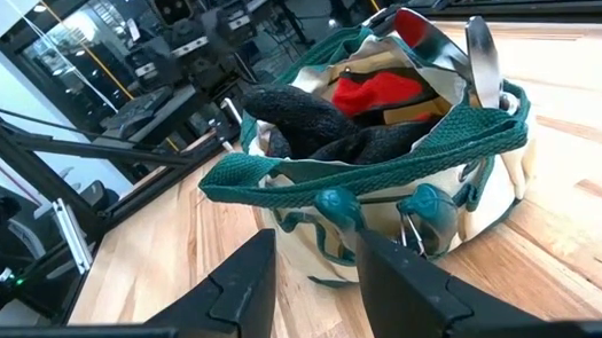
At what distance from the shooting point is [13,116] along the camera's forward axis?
0.653 metres

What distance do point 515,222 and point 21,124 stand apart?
0.851m

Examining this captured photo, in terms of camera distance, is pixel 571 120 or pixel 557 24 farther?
pixel 557 24

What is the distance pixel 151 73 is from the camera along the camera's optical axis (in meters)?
0.517

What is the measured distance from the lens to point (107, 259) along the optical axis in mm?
621

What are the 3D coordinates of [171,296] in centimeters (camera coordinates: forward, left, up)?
(42.5, 15.1, -14.8)

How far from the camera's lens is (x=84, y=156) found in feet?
2.270

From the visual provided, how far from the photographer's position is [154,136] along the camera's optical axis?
1.076 meters

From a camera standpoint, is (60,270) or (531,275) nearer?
(531,275)

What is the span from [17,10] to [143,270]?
3556 mm

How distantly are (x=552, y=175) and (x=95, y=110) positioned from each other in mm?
3827

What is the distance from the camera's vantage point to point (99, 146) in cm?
71.5

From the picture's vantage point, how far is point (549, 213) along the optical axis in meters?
0.255

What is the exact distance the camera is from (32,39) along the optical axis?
310.3 cm

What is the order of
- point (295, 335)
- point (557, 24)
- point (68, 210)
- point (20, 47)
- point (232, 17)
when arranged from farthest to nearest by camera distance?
point (20, 47) > point (68, 210) > point (232, 17) > point (557, 24) > point (295, 335)

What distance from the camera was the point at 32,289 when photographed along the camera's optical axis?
757 mm

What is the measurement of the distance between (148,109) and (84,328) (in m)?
1.254

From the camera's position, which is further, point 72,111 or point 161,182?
point 72,111

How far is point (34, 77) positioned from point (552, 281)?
3969 mm

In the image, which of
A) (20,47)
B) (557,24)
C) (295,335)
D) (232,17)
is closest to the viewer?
(295,335)

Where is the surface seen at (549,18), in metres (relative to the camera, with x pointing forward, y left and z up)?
(0.445, -0.287, 0.173)

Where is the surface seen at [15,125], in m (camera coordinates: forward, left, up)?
(0.646, 0.510, 0.078)

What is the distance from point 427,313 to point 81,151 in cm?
76.6
